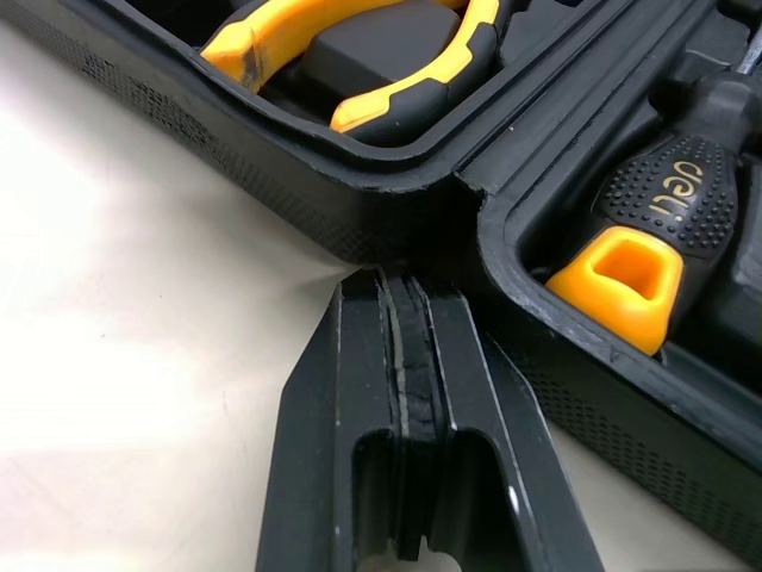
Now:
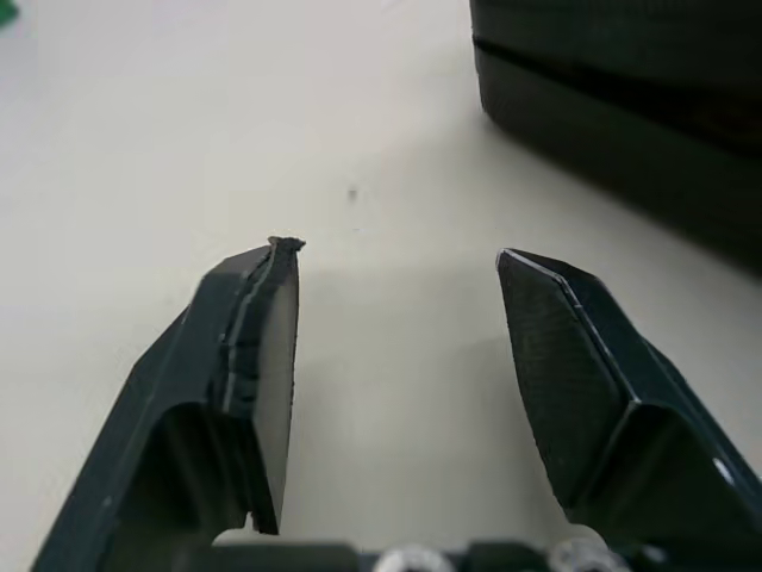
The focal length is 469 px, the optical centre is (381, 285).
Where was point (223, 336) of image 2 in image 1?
on the gripper
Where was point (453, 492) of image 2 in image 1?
out of view
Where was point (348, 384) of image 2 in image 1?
out of view
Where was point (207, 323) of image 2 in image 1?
on the gripper
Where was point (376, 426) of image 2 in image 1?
out of view
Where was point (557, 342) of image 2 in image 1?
on the gripper
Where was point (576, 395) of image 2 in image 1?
on the gripper
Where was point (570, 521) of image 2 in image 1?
on the gripper
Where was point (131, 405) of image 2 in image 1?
on the gripper
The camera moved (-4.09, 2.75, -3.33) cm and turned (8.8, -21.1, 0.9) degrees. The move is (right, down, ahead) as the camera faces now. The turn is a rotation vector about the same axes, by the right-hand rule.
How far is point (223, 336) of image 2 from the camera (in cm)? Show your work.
Same point in image 1: it moves with the camera, so can't triangulate
Estimated depth ≈ 6.1 cm
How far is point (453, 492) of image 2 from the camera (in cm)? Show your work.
Same point in image 1: out of view, so can't triangulate
Estimated depth ≈ 8.8 cm
